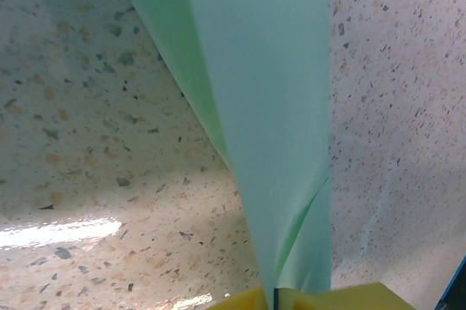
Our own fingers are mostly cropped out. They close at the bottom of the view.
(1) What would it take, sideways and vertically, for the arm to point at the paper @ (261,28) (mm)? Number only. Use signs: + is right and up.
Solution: [-5, +68]
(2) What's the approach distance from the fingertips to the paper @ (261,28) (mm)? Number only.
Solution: 50
